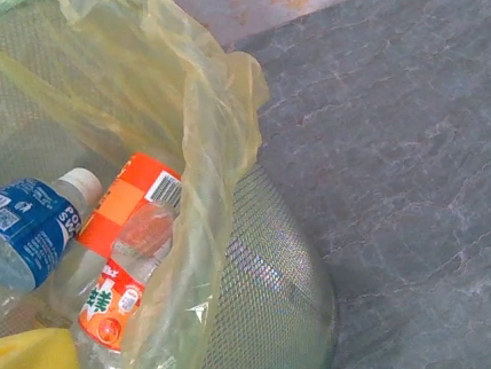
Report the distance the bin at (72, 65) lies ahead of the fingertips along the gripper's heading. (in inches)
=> 8
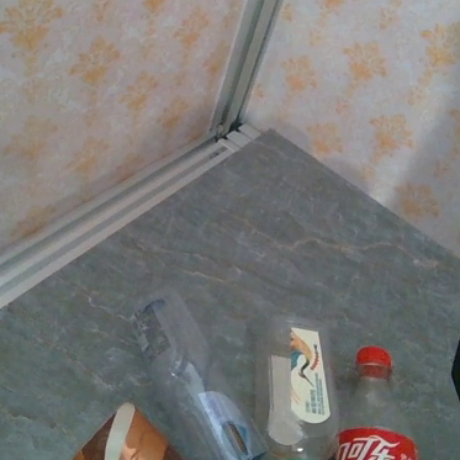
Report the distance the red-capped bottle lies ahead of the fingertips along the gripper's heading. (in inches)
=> 7
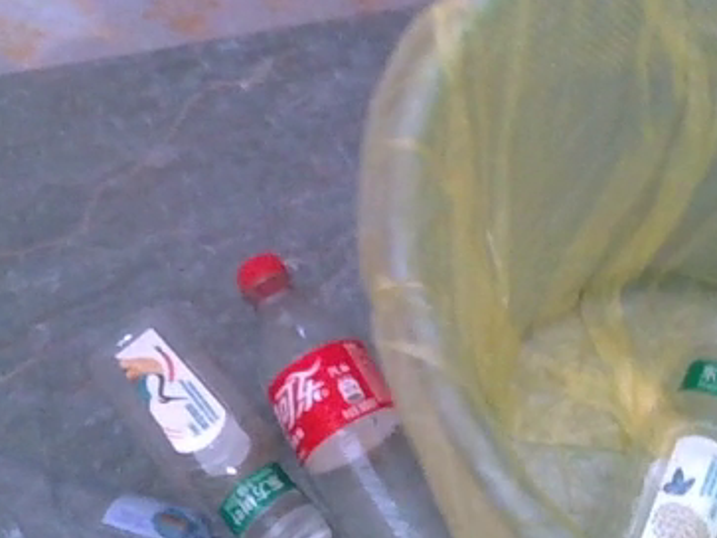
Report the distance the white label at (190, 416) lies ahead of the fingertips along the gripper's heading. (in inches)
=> 10
